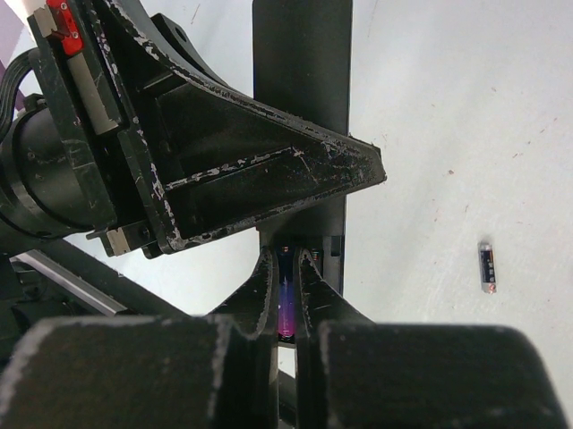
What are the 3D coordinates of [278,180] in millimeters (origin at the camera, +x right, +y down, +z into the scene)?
(-4, -14, 132)

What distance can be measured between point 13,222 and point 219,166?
112 millimetres

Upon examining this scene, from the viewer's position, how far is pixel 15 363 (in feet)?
0.11

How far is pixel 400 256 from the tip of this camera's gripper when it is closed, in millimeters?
220

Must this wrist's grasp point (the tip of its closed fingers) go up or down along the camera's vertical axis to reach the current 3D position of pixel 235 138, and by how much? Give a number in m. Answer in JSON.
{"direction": "up", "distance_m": 0.046}

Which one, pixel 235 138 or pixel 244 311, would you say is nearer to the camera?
pixel 244 311

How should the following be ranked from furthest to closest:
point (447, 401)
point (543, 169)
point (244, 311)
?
point (543, 169), point (244, 311), point (447, 401)

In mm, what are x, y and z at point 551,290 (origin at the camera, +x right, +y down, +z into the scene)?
(232, 66, 307)

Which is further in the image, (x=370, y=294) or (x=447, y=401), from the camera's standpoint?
(x=370, y=294)

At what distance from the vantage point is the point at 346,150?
12.3 centimetres

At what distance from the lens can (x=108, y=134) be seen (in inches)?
4.94

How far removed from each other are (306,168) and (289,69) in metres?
0.04

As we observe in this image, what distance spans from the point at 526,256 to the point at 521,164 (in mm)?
84

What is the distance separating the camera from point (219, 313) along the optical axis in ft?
0.27

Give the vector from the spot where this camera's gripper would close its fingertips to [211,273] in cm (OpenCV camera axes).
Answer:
(-8.5, 4.6, 23.6)

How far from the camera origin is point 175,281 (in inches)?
15.58

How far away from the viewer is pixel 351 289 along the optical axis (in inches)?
13.71

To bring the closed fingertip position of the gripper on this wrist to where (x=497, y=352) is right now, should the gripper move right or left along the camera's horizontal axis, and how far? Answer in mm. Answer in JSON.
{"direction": "right", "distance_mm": 20}

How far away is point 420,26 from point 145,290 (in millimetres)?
413

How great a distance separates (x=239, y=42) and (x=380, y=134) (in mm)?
194

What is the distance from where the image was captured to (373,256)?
34.5cm

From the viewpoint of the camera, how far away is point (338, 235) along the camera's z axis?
0.15 metres

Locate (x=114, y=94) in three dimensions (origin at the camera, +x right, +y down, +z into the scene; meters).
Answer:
(-0.061, -0.042, 0.120)

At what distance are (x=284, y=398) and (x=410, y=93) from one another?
330 millimetres

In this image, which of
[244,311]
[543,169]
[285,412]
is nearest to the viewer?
[244,311]

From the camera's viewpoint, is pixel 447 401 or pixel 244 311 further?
pixel 244 311

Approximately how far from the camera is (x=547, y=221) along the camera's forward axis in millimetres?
312
